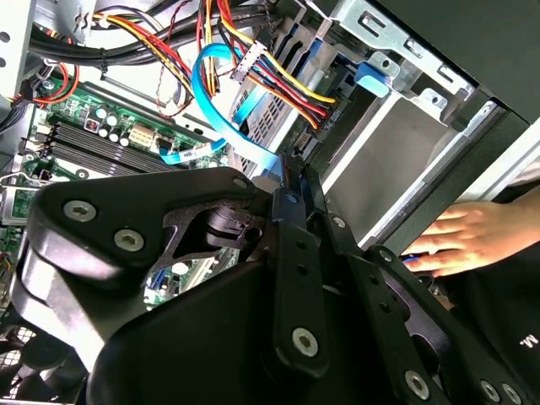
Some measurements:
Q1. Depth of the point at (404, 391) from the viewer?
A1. 6 cm

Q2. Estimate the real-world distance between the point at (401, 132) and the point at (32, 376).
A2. 38 cm

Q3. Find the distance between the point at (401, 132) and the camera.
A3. 25 cm

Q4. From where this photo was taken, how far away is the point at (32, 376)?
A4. 30 cm

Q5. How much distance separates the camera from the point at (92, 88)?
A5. 28 cm

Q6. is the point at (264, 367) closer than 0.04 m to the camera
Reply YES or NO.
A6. NO

